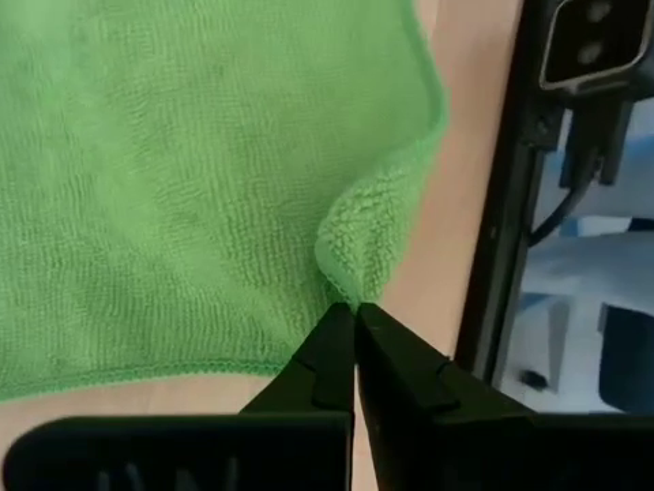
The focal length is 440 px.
What distance is the surface at (458,134) from the camera at? Tell me briefly.
=> Estimated at 8.1 inches.
Report the depth value at the surface at (515,201). Tell me briefly.
=> Roughly 8.6 inches.
Quick check: how far is the surface at (120,370) from the surface at (36,254)? Tell me briefly.
=> ~1.8 inches
